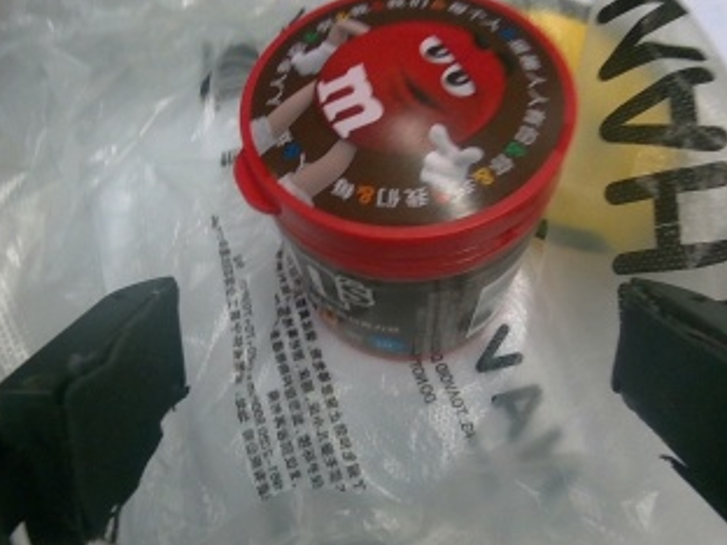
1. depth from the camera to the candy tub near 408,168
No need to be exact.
~9 centimeters
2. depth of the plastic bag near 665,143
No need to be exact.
~12 centimeters
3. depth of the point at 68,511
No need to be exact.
~6 centimeters
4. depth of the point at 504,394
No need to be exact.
~14 centimeters
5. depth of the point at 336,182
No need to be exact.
~9 centimeters
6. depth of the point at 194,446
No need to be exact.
~14 centimeters
